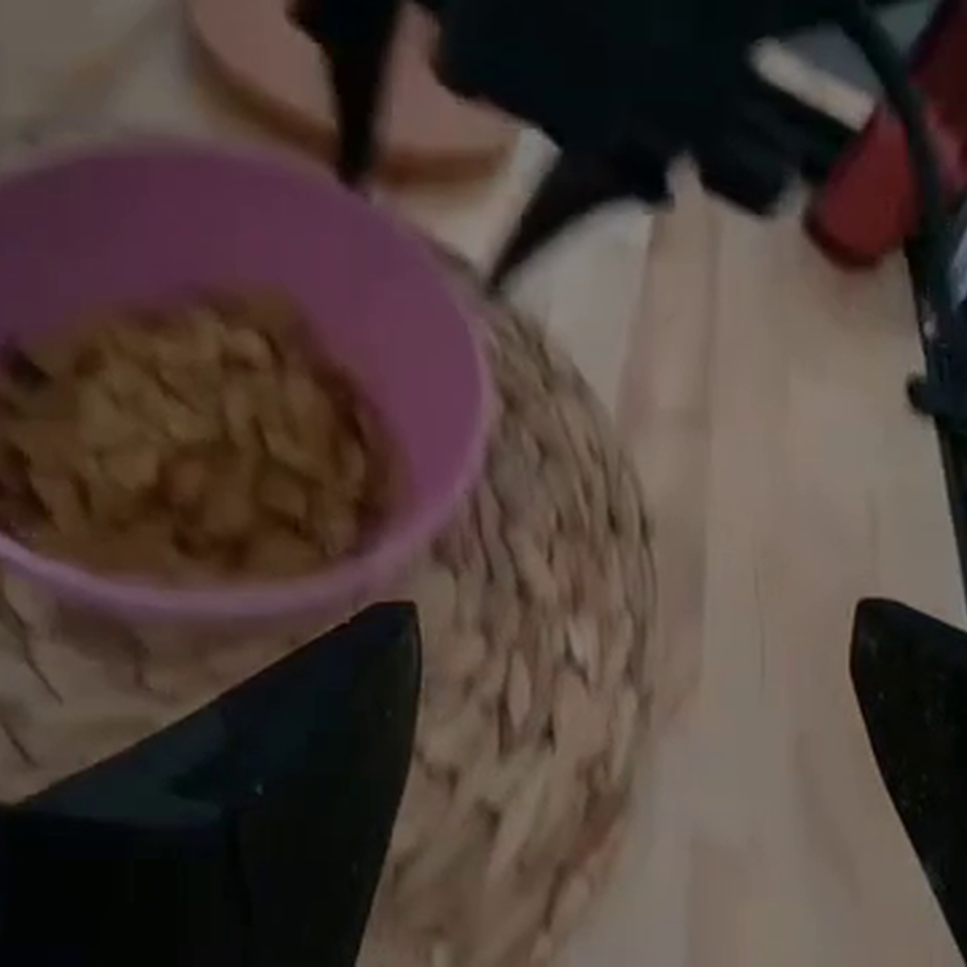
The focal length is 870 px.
Is the bowl at (175, 404) on the gripper's right or left side? left
What's the remaining forward stroke to the bowl at (175, 404), in millimetres? No need to be exact. Digits only. 144
